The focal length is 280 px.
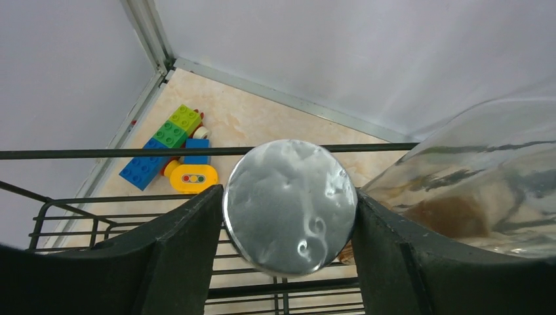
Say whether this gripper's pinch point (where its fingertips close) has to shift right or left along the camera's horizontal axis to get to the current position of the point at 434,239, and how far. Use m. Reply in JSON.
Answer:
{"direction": "right", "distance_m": 0.044}

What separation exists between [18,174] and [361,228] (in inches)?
15.74

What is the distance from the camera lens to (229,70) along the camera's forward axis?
1.622 ft

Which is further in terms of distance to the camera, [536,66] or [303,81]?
[303,81]

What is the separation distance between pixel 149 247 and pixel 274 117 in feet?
1.32

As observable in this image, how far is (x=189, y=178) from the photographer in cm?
38.4

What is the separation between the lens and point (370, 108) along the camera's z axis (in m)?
0.47

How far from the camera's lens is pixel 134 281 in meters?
0.06

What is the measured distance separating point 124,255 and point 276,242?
0.200 ft

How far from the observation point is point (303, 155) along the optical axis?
4.84 inches

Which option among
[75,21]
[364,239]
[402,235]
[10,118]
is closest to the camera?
[402,235]

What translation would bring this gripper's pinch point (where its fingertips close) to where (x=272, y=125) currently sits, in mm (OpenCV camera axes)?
(-17, -72, 311)

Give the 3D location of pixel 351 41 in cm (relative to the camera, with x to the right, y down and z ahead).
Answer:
(8.9, -15.1, 36.5)

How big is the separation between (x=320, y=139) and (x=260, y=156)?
347mm

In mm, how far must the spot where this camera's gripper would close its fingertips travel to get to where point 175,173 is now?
277

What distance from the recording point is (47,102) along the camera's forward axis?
332 millimetres

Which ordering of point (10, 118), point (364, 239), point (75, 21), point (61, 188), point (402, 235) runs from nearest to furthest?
point (402, 235) → point (364, 239) → point (10, 118) → point (75, 21) → point (61, 188)

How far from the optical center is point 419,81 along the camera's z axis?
0.39m

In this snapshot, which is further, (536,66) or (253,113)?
(253,113)

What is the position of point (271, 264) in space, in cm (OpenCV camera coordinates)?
(-0.4, 4.2, 11.0)

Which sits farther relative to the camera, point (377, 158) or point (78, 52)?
point (377, 158)

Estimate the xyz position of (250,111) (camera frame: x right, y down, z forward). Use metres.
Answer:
(-0.053, -0.076, 0.466)

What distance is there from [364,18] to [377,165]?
220mm

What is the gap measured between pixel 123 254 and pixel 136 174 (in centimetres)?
34.3

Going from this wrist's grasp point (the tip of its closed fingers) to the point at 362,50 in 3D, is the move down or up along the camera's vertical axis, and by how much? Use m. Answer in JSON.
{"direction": "up", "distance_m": 0.160}

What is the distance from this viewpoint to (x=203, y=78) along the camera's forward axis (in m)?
0.48

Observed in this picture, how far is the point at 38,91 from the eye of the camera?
12.45 inches
